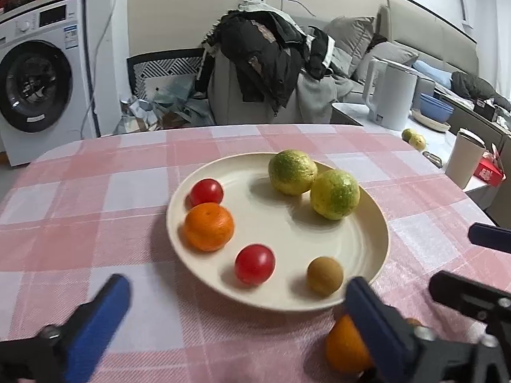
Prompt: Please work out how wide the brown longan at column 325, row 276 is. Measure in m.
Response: 0.033 m or so.

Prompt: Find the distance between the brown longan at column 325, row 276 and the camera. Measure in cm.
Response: Depth: 19.5 cm.

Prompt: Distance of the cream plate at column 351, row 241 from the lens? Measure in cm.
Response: Depth: 25.3 cm.

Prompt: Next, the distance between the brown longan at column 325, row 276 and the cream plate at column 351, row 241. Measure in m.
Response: The distance is about 0.078 m.

